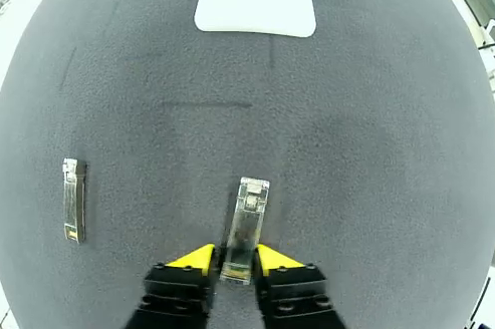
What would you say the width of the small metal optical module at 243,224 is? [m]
0.015 metres
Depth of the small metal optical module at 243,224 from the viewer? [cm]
10.3 centimetres
